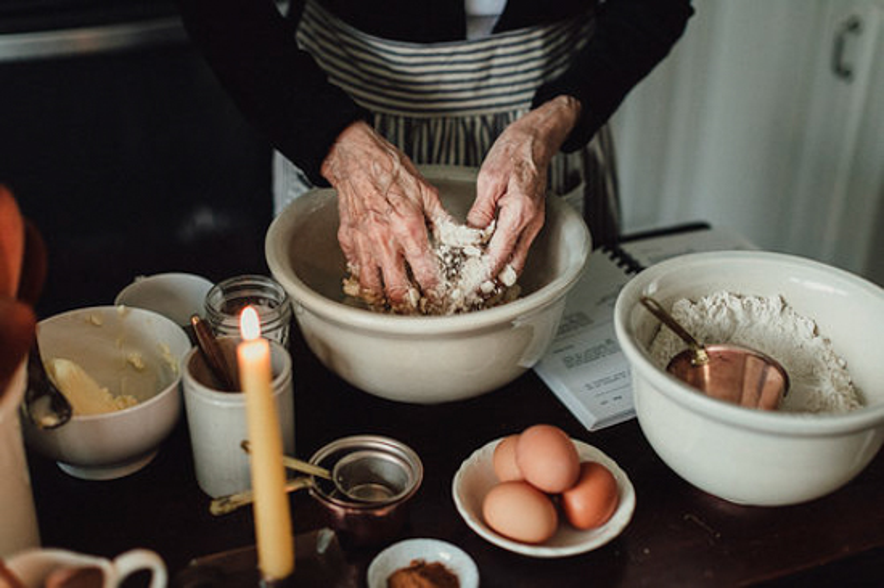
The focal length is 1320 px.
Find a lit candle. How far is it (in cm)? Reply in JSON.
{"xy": [266, 452], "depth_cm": 86.1}
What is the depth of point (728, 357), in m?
1.055
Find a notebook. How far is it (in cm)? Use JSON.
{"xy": [592, 322], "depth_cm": 127.4}
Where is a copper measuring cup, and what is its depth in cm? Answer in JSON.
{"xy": [725, 368], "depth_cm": 105.2}
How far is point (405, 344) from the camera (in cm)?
105.1
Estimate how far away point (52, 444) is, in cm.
100.3
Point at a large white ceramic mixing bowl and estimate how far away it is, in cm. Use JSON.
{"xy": [421, 338], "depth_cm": 104.4}
